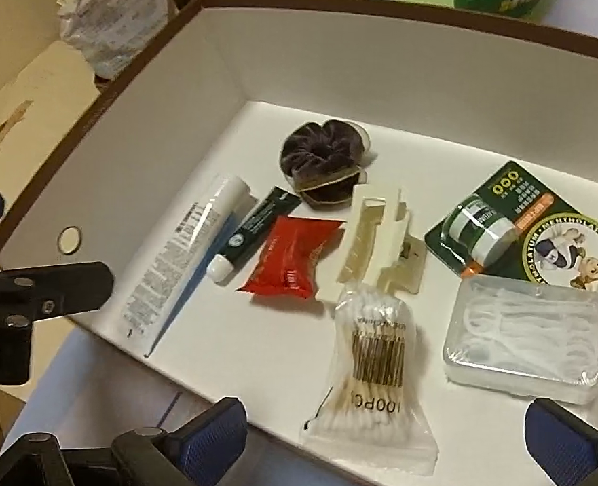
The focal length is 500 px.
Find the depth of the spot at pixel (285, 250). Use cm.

31.1cm

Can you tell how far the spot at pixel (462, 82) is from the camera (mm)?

301mm

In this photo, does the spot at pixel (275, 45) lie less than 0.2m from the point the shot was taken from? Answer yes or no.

no

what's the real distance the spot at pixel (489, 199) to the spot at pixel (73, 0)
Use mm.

976mm

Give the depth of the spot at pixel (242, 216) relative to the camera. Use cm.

37.2cm

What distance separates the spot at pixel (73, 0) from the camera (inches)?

35.7in

